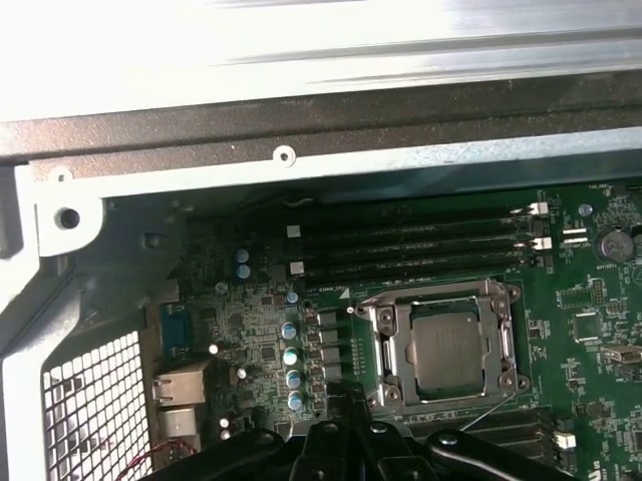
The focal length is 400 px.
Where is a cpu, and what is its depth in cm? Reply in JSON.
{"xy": [446, 346], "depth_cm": 23.2}
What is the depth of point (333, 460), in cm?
8.8
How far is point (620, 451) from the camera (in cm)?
24.4
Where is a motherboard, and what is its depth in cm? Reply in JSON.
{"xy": [593, 332], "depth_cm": 24.4}
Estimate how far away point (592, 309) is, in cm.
24.5
